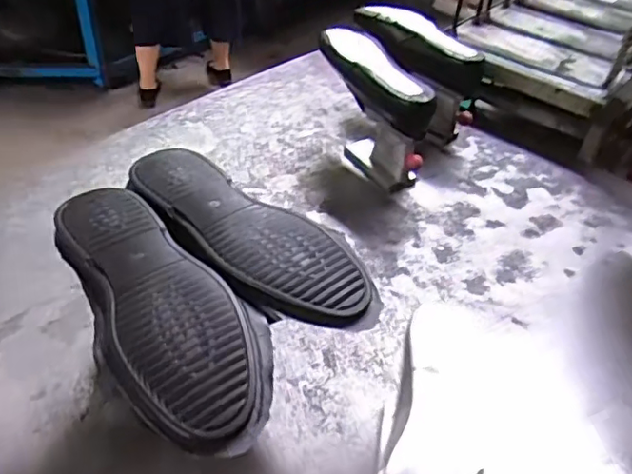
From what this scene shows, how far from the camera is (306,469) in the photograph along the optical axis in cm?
59.5

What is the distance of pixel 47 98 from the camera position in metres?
2.524

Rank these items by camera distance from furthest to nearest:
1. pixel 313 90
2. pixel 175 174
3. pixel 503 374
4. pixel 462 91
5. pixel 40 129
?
pixel 40 129 > pixel 313 90 > pixel 462 91 > pixel 503 374 > pixel 175 174

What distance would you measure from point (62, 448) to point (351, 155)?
650 mm

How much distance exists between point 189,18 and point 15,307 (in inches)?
86.86

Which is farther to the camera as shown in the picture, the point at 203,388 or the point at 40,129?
the point at 40,129

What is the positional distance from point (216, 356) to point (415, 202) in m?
0.566

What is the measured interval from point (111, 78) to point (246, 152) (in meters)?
1.803

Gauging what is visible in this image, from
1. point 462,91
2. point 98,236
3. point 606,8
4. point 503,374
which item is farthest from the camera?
point 606,8

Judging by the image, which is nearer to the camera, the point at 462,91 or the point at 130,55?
the point at 462,91

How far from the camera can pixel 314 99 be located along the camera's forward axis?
3.864 ft

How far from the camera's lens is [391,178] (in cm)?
95.6

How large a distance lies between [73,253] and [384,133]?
0.549 metres

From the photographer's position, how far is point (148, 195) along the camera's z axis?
23.48 inches

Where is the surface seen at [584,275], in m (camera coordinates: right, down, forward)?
(0.389, 0.056, 0.836)

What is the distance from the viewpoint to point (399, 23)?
1.074m

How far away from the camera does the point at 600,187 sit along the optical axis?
105.4 centimetres

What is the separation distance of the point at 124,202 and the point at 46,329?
0.233 meters

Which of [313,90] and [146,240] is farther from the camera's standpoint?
[313,90]

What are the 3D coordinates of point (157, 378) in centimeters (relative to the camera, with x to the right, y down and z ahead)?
(-12.2, 10.8, 44.3)

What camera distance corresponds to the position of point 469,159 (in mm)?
1062

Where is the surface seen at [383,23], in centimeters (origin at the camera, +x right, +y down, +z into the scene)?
(12.1, -38.7, 104.4)

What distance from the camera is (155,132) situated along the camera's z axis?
41.58 inches
